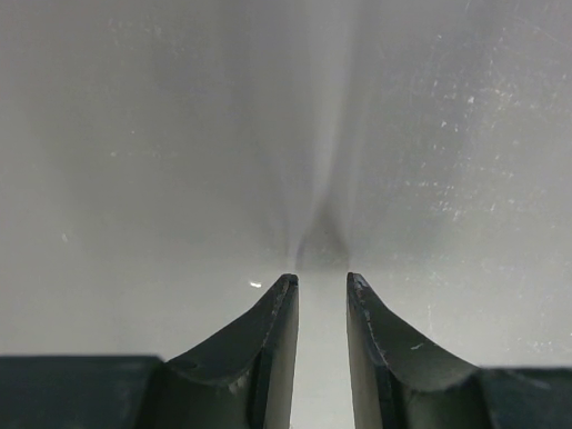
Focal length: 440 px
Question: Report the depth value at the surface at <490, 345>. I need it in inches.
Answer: 6.8 in

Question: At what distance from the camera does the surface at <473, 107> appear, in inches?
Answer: 4.8 in

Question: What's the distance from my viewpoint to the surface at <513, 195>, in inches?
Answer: 5.3 in

